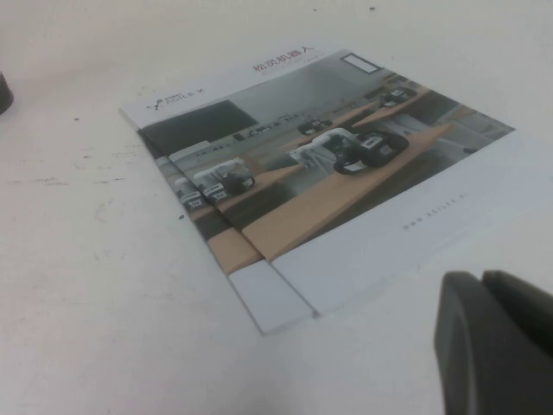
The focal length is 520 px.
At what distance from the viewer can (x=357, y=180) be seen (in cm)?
35.8

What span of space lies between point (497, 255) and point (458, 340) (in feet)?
0.70

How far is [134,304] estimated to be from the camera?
29.5 cm

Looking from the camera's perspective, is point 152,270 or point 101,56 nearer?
point 152,270

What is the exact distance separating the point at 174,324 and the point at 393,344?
114 millimetres

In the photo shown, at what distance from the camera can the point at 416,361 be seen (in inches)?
9.85

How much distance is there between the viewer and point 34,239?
1.136 ft

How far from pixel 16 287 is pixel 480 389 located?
304 mm

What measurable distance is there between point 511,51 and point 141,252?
14.91 inches

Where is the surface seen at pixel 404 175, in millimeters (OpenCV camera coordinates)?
(92, -26, 357)

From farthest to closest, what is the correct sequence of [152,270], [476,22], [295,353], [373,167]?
[476,22]
[373,167]
[152,270]
[295,353]

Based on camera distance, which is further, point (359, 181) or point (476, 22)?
point (476, 22)

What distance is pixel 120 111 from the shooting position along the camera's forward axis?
1.535ft

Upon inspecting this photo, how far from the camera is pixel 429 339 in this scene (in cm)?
25.9

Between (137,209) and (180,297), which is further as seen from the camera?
(137,209)

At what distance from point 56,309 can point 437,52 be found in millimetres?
397

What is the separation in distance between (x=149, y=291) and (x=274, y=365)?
0.293 feet

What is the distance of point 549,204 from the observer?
32.2cm

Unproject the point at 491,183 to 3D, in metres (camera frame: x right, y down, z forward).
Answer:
(0.144, -0.019, 0.342)

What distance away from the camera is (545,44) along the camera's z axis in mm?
485

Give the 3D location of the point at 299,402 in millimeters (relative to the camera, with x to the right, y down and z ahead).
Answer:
(14, 87, 240)

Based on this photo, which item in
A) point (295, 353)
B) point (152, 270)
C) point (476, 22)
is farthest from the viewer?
point (476, 22)

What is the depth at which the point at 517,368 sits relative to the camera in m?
0.07
